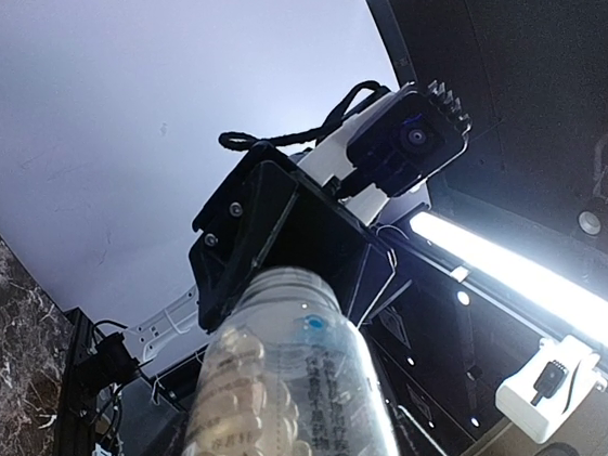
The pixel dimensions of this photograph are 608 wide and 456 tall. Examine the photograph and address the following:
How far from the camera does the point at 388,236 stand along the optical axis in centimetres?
92.5

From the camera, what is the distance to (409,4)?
2.475m

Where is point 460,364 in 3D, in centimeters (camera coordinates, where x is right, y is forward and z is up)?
(214.6, 454.6, -184.3)

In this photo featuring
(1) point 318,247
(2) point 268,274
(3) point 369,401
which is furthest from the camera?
(1) point 318,247

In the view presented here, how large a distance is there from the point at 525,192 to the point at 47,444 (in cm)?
339.4

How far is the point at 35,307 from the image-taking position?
0.552 meters

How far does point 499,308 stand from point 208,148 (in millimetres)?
655

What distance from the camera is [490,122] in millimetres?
2848

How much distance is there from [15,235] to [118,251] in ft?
0.784

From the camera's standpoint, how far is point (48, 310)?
59.3cm

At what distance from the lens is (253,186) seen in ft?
0.525

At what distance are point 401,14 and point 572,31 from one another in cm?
130.9

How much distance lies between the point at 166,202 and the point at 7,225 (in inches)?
14.27

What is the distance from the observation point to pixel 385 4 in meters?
2.490

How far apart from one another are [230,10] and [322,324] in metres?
0.752

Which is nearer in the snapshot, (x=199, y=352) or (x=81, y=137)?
(x=81, y=137)

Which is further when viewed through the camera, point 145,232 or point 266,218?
point 145,232

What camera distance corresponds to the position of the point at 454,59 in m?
2.690

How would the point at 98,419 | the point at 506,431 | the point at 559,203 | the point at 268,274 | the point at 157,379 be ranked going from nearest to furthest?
the point at 268,274, the point at 98,419, the point at 157,379, the point at 506,431, the point at 559,203

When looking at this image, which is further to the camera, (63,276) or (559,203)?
(559,203)

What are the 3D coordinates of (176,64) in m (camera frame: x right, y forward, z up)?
(-0.250, 0.659, 0.326)

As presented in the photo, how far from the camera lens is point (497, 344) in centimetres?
375.7

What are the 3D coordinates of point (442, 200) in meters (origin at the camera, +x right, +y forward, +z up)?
(1.300, 3.322, 0.253)
